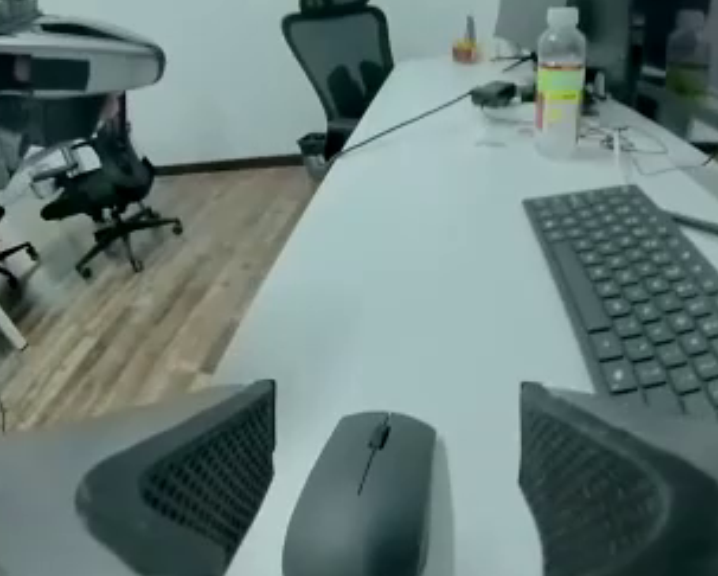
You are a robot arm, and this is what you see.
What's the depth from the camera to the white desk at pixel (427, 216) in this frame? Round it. 38 cm
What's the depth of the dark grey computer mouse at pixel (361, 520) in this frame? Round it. 15 cm
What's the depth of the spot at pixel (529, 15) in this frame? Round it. 52 cm
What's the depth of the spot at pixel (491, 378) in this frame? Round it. 22 cm
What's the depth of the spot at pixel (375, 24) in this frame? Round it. 126 cm
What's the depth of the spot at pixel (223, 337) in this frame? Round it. 136 cm
